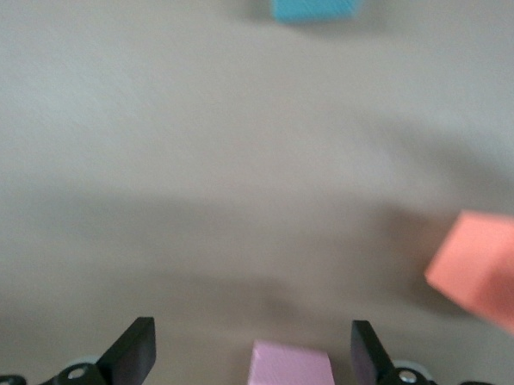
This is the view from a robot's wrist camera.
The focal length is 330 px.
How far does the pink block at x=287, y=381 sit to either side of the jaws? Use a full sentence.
Compared with the fingertips, the pink block at x=287, y=381 sits off to the side by 1.8 cm right.

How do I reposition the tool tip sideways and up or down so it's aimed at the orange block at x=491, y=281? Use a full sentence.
To center the orange block at x=491, y=281 on the tool axis, the gripper moves 13.8 cm right and 1.8 cm up.

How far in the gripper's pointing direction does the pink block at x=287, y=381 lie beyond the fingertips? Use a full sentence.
Only counting the approach direction, the pink block at x=287, y=381 is forward of the fingertip plane by 5.2 cm.

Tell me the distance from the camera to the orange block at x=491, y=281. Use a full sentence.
The photo places the orange block at x=491, y=281 at a depth of 19.5 cm.

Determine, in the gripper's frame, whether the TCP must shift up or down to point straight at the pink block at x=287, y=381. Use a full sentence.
For pointing at the pink block at x=287, y=381, the required vertical shift in gripper coordinates is down.

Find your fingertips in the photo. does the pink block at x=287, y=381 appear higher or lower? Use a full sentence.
The pink block at x=287, y=381 is lower in the photo.

